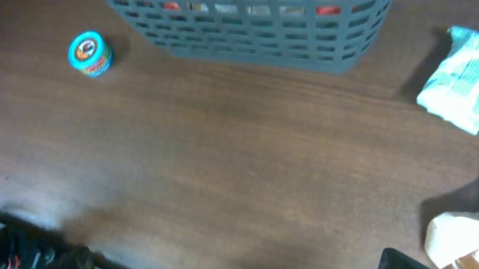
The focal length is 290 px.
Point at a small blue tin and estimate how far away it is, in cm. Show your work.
Pixel: (90, 53)
Edge pixels: (76, 68), (104, 40)
Span in the image = √((104 - 76)² + (68 - 40)²) = 40 px
Physical span ≈ 6.9 cm
Depth = focal length · physical span / span in the image = 290 · 6.9 / 40 = 50.0 cm
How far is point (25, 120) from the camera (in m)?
0.545
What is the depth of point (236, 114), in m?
0.434
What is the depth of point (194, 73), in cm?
47.5
